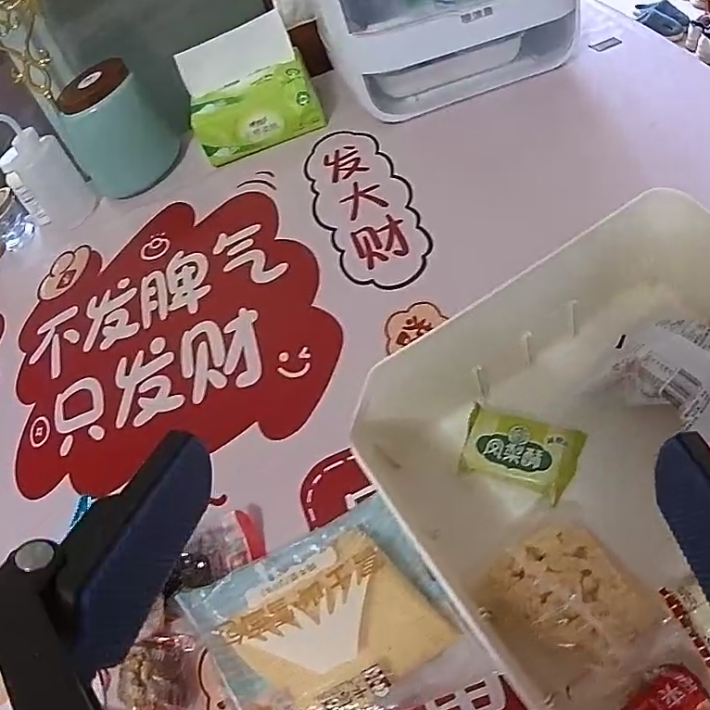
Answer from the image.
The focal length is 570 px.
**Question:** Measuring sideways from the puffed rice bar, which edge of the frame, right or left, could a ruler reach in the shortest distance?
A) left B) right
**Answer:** B) right

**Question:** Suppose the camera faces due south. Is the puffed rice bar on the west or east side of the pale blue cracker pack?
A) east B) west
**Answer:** B) west

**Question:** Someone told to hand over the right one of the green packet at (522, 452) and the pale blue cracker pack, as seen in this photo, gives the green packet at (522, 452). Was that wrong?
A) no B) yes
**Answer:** A) no

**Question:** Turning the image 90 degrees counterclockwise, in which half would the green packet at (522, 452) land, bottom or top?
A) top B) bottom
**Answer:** A) top

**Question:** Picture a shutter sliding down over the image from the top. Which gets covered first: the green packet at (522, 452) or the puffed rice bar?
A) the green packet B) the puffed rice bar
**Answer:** A) the green packet

